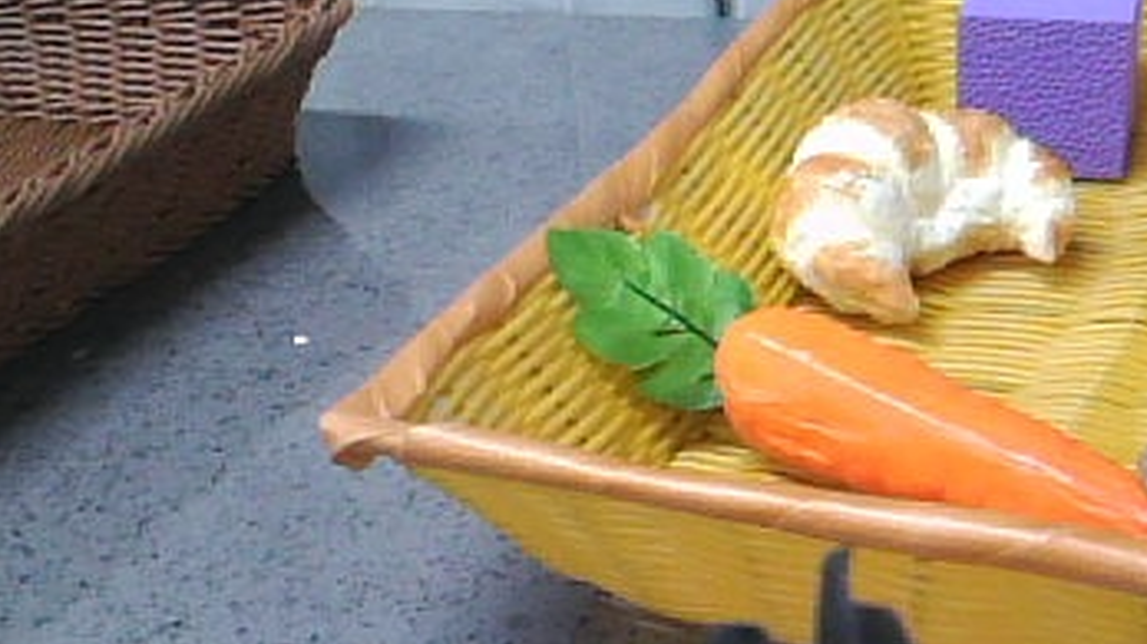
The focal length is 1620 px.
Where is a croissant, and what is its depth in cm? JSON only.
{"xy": [900, 189], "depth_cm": 51.0}
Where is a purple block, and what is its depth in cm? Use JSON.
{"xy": [1046, 41], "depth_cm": 55.5}
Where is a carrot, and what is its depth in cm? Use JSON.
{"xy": [821, 394], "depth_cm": 40.9}
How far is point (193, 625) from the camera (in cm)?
41.3
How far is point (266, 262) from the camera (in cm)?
59.5
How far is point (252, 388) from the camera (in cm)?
51.6
